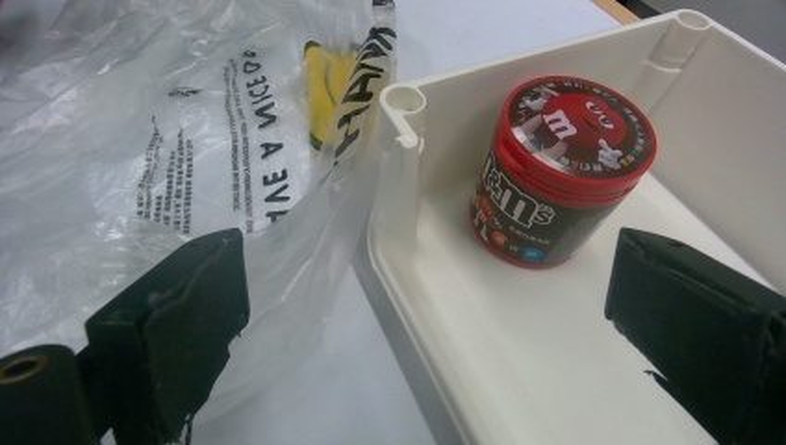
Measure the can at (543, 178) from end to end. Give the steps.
Physical span ≈ 9.1 cm
Opposite edges: (491, 249), (610, 90)
Span in pixels = √((610 - 491)² + (249 - 90)²) = 199 px
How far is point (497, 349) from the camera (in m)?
0.188
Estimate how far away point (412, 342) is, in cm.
16.7
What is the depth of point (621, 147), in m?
0.160
